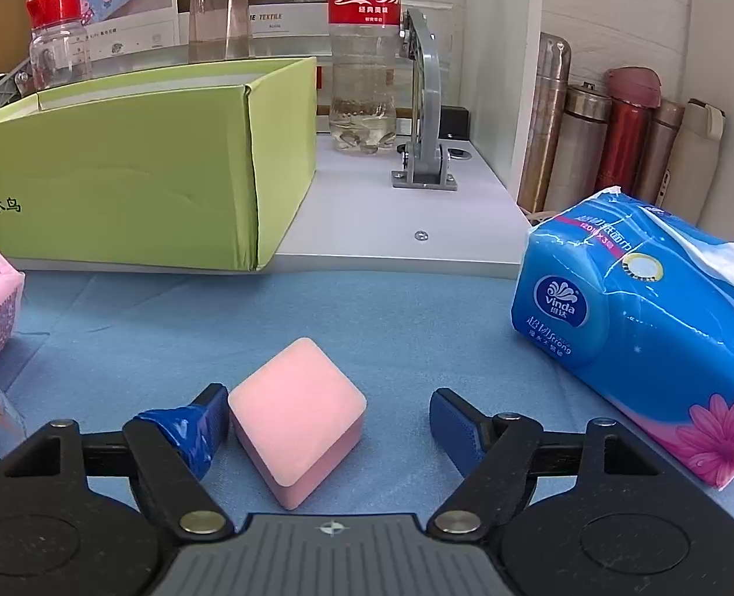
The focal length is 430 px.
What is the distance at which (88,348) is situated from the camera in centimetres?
17.9

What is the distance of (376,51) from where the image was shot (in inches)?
12.43

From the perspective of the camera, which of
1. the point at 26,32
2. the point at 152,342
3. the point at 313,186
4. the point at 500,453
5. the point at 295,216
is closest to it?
the point at 500,453

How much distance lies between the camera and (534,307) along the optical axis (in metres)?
0.181

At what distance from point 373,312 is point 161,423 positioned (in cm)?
13.3

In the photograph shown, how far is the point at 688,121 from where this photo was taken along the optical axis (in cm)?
37.9

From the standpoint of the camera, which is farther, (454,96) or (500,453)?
(454,96)

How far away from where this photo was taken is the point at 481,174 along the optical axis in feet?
1.121

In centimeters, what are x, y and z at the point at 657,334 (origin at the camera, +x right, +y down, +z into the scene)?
(10.7, 1.4, 13.4)

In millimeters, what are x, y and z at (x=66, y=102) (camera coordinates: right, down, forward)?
(-271, -180, 296)

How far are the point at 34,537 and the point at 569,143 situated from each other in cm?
55.8

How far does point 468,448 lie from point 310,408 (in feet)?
0.188

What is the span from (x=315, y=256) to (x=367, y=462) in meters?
0.120

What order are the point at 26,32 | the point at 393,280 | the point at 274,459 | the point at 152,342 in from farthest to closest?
the point at 26,32, the point at 393,280, the point at 152,342, the point at 274,459

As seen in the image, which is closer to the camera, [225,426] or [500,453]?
[500,453]

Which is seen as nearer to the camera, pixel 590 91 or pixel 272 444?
pixel 272 444

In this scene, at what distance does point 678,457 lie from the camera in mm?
136

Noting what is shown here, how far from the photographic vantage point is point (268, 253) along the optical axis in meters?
0.219

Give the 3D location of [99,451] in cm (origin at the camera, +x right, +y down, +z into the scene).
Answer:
(-5.5, 3.3, 7.4)

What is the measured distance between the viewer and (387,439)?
15.4cm

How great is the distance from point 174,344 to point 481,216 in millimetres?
202

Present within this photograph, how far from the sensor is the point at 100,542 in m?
0.044

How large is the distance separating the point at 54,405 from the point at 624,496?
200 mm
